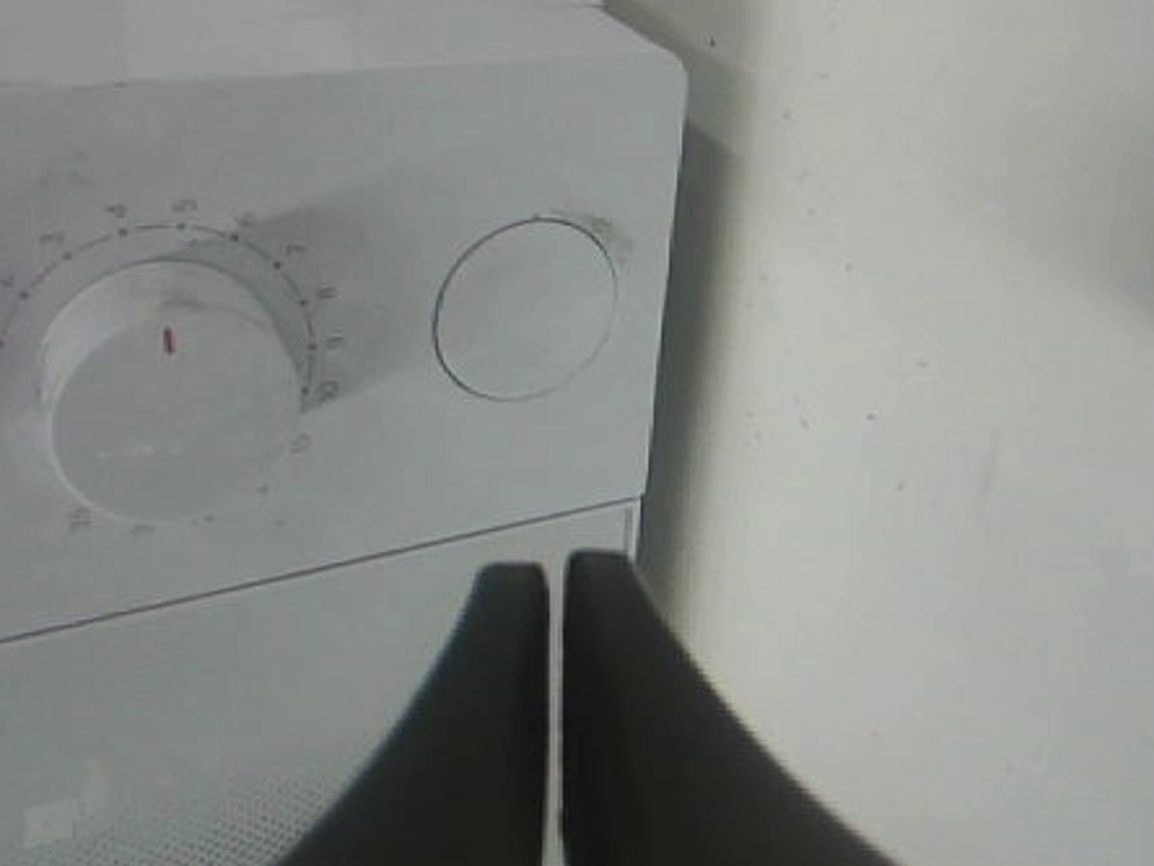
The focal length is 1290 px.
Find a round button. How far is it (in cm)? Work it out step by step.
Location: (525, 302)
Edges: (454, 381), (595, 240)
Size in the image = √((595 - 454)² + (381 - 240)²) = 199 px
Actual size ≈ 3.6 cm
Depth = focal length · actual size / size in the image = 1290 · 3.6 / 199 = 23.3 cm
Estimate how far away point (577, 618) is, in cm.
10.2
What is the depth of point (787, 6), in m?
0.231
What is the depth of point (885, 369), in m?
0.212
